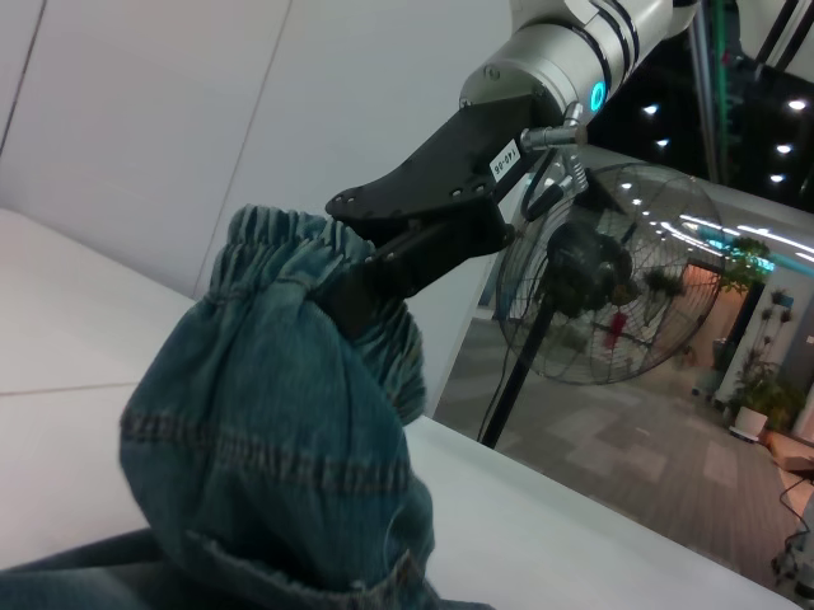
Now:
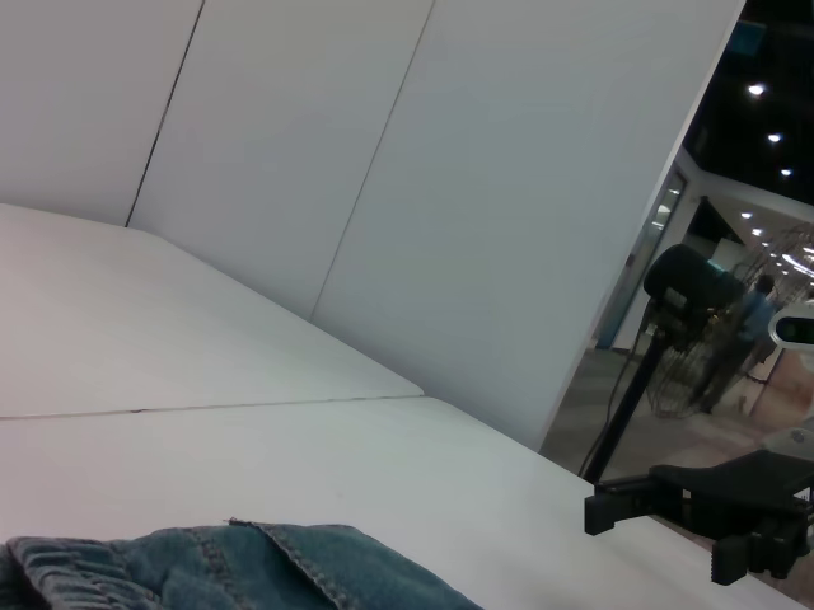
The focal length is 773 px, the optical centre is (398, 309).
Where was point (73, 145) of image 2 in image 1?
out of view
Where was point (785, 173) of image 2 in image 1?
[660, 143]
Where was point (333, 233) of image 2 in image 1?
[212, 206]
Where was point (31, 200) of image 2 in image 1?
out of view
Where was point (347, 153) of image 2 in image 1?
[222, 122]
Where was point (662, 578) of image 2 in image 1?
[551, 532]
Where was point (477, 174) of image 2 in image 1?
[358, 141]
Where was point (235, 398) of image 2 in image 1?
[104, 381]
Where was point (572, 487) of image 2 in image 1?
[465, 450]
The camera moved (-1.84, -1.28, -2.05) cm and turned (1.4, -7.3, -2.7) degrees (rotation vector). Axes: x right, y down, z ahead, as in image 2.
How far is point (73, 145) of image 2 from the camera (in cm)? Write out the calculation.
Same point in image 1: out of view, so can't triangulate
Depth ≈ 110.6 cm
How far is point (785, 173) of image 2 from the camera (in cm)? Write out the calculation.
Same point in image 1: (660, 143)
Lens distortion: small
Without the rotation = (660, 143) rotated by (-1.4, 7.3, 2.7) degrees = (781, 170)
Shift in x = 781 - 785 = -4 px, too small to triangulate
Depth ≈ 473.7 cm
